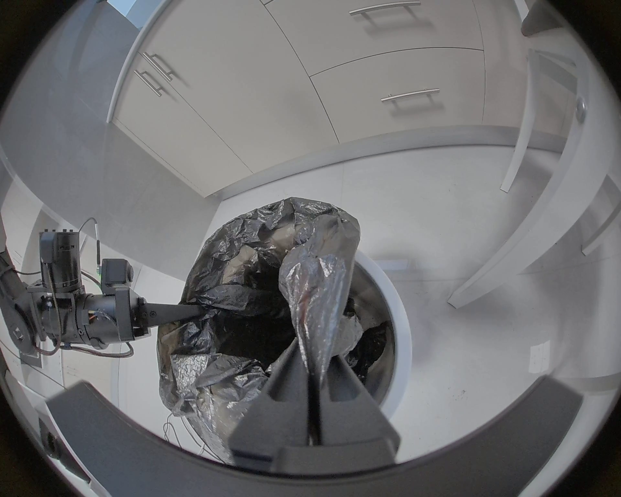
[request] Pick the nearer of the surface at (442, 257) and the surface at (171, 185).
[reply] The surface at (442, 257).
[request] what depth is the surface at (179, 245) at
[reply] 713 millimetres.
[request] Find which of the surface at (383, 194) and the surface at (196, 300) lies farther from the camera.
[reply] The surface at (383, 194).
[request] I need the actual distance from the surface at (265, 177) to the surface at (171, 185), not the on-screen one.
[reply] 495 millimetres.
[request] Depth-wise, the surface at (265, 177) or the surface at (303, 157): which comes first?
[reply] The surface at (303, 157).
